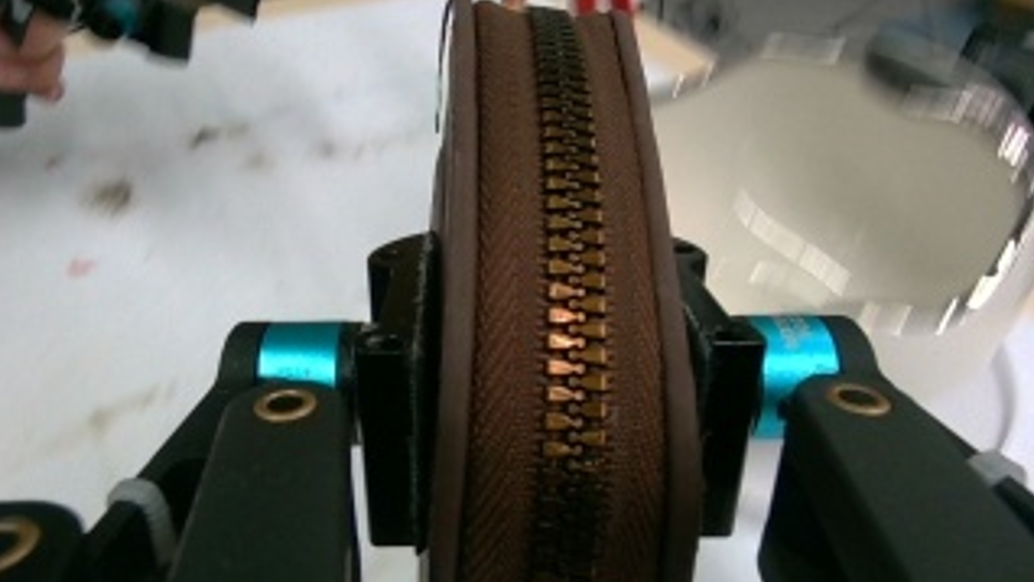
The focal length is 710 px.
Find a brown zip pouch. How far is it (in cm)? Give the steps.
Location: (564, 518)
Edges: (442, 354), (689, 363)
Apparent span = √((689 - 442)² + (363 - 354)²) = 247 px
Physical span ≈ 2.8 cm
Distance = focal length × physical span / apparent span = 710 × 2.8 / 247 = 8.0 cm
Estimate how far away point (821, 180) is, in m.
0.241
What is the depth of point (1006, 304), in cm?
17.9
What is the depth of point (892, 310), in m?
0.175
